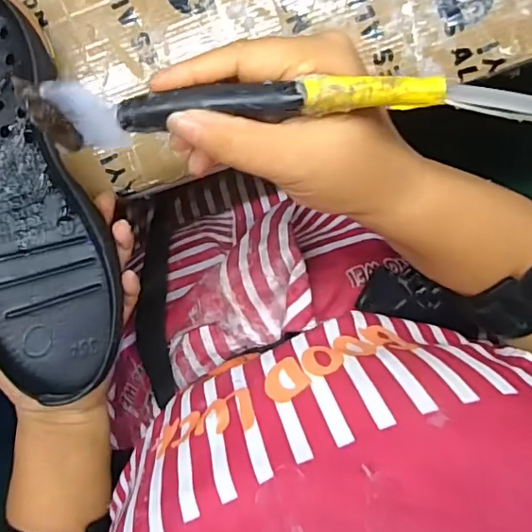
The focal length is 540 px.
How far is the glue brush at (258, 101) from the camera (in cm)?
22.7
